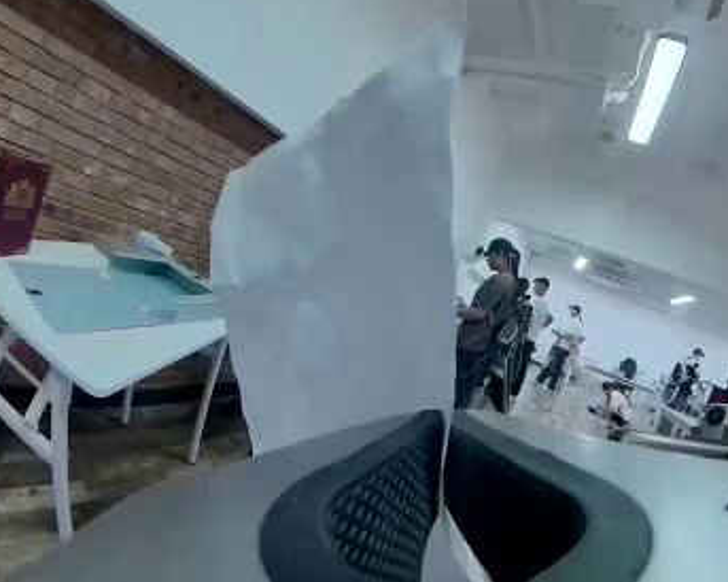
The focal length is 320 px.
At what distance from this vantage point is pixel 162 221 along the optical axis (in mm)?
1231

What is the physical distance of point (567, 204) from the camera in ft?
10.39

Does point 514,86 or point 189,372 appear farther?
point 514,86

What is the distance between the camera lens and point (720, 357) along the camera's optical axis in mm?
3158

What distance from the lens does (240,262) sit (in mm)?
141

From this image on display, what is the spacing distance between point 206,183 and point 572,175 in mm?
3699

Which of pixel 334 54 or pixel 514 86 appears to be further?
pixel 514 86

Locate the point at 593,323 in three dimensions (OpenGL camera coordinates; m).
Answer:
(3.698, -0.624, -4.399)

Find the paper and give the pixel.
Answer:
(347, 258)

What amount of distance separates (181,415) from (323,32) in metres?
1.89

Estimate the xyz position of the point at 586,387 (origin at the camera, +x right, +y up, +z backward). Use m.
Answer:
(3.491, -1.661, -4.298)

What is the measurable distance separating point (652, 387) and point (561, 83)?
16.218 ft

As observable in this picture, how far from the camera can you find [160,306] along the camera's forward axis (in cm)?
78.4

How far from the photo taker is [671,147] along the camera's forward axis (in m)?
2.11

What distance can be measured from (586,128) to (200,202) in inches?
134.20

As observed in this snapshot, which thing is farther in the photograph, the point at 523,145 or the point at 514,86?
the point at 523,145

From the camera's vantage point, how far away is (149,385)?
1.43 meters

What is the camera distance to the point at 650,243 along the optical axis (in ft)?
8.76
